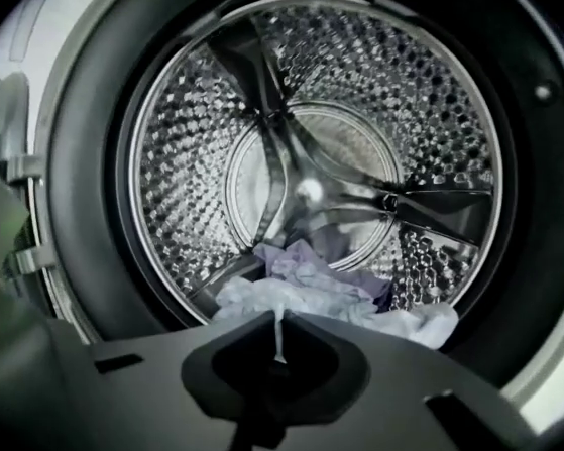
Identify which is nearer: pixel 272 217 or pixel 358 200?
pixel 358 200

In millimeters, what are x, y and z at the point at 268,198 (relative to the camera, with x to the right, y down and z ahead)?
(-40, -84, 464)

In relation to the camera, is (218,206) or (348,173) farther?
(218,206)

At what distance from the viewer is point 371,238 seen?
0.37 meters

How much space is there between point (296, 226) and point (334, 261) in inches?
5.82

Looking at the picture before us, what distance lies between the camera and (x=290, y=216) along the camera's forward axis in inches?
17.57

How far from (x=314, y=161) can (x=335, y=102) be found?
0.18 m

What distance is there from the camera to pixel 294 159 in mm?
427

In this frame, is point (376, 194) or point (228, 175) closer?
point (376, 194)

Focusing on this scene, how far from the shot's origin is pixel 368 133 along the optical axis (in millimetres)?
345

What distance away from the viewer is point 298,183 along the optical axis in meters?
0.44

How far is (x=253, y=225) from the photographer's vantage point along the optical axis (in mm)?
478

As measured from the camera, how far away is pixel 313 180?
16.71 inches

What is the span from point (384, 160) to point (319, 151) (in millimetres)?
178

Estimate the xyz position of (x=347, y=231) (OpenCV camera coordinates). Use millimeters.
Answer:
(180, 15, 399)

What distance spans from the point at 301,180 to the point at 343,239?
8.15 inches

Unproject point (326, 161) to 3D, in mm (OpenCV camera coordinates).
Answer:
(122, -176, 399)

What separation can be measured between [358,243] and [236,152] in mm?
444

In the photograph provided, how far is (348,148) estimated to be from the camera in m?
0.37

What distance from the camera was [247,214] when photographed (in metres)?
0.48

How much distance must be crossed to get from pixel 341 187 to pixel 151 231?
0.45 metres
